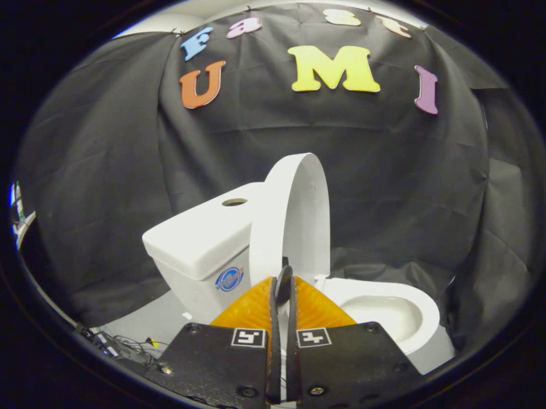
In this image, the depth of the tank seen at (201, 241) is roughly 0.179 m.
The bowl seen at (388, 312) lies at roughly 0.369 m from the camera.
From the viewpoint of this photo, the point at (411, 276) is 0.781 m away.
In camera coordinates, the point at (174, 196) has a depth of 1.101 m.
The depth of the point at (397, 141) is 0.633 m.
The depth at the point at (163, 307) is 0.677 m.
